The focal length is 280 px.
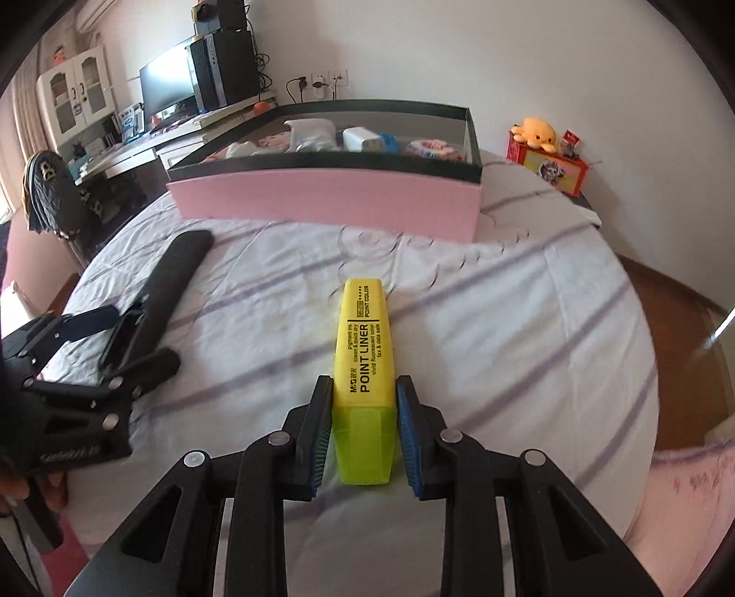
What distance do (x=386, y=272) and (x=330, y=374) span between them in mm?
73

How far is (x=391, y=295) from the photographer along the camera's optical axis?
15.8 centimetres

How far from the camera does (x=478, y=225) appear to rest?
197 mm

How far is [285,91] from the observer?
3.332 ft

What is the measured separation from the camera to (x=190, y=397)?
12.3 cm

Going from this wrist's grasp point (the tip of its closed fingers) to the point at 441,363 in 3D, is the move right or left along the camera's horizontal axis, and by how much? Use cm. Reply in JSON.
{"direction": "right", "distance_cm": 3.6}

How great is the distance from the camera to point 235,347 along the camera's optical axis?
142 mm

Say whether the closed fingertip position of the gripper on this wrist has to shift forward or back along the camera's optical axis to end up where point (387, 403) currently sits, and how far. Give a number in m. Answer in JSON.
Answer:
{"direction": "back", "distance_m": 0.026}

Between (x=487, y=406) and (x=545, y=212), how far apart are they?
0.20m

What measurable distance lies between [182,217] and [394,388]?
0.28m

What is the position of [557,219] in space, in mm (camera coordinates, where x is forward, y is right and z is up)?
(202, 178, 87)

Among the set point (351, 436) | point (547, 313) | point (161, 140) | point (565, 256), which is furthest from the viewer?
point (161, 140)

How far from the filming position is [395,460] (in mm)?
103

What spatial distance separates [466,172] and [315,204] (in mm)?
109

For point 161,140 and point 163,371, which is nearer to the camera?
point 163,371

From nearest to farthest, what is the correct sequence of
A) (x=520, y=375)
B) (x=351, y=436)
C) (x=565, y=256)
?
1. (x=351, y=436)
2. (x=520, y=375)
3. (x=565, y=256)

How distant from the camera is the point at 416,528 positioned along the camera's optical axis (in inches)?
3.26

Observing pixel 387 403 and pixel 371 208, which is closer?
pixel 387 403

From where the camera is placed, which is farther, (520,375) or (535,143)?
(535,143)

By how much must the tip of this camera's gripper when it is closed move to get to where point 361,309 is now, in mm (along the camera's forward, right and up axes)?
(7, -2, 39)

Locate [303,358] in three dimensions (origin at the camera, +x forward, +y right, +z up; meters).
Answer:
(0.136, -0.029, -0.022)

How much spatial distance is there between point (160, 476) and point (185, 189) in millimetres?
242

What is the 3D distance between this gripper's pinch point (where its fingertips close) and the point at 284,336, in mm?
52

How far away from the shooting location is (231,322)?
0.15 m

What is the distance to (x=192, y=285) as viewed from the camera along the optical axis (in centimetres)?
17.5

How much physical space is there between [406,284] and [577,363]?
0.360 feet

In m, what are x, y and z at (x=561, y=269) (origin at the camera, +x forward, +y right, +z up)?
(0.163, 0.141, 0.032)
